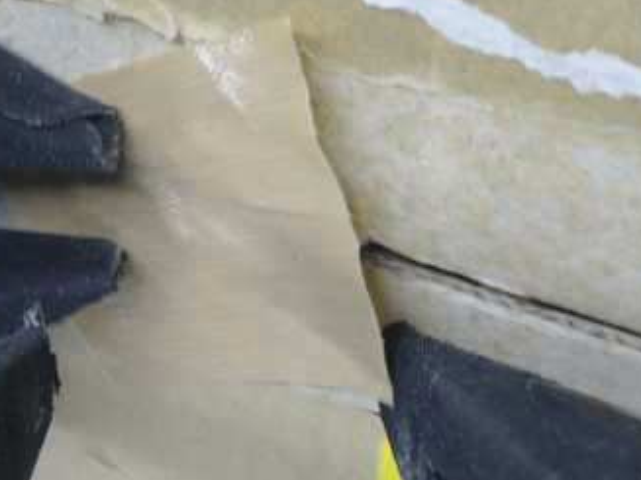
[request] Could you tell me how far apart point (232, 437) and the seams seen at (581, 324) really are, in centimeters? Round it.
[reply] ~6 centimeters.
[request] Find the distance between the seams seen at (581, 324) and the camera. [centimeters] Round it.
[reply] ~15 centimeters.
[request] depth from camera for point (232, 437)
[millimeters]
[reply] ~189 millimeters.
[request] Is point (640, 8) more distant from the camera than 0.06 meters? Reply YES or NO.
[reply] YES.
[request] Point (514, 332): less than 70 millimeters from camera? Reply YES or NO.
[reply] NO.
